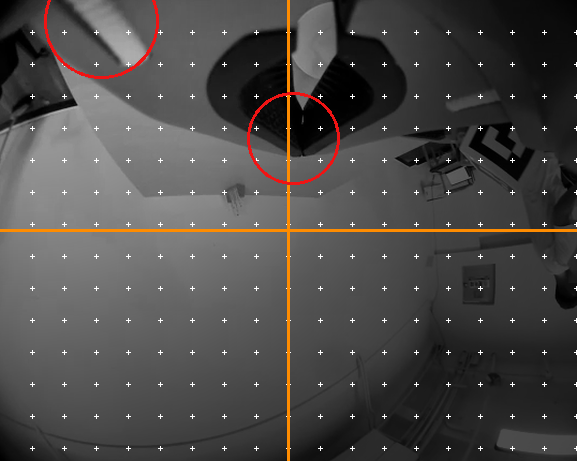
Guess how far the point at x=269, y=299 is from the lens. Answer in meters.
0.771 m

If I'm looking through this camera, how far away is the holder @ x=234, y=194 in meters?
0.687 m

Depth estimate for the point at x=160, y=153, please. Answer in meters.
0.370 m

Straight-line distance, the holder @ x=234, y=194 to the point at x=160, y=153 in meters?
0.346 m

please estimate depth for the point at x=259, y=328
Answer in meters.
0.722 m

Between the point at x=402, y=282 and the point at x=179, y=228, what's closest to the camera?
the point at x=179, y=228

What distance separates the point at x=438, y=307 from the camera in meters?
1.568 m

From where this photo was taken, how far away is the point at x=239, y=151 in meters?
0.451 m

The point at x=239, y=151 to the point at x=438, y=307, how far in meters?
2.747 m

